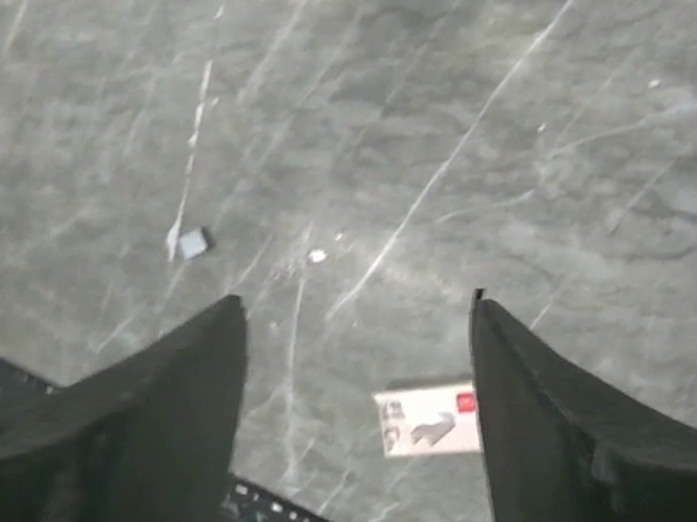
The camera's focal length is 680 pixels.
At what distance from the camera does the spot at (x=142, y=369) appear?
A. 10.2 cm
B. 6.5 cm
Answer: A
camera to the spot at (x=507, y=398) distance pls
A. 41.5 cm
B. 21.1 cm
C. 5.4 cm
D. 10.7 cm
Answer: D
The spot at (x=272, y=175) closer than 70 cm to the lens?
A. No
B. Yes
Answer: B
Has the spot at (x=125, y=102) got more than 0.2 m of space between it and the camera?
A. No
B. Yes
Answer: B
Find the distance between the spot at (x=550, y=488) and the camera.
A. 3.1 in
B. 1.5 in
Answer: A
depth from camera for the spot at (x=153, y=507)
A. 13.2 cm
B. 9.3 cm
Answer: B
